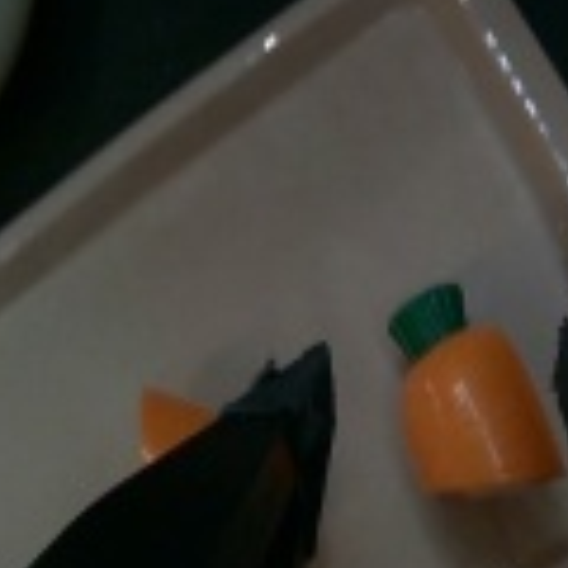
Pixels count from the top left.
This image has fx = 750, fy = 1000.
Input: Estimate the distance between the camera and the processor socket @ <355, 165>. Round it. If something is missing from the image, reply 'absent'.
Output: absent
Input: Report the depth value at pixel <565, 82>. Round it.
Output: 21 centimeters.
Input: Any tray in view? Return a boolean.
Output: True
